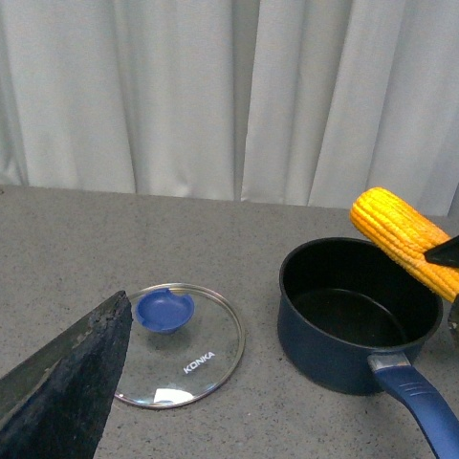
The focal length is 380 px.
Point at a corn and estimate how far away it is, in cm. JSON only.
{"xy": [393, 225], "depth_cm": 35.2}
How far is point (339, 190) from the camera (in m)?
0.694
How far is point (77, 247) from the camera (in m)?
0.570
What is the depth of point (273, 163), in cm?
66.5
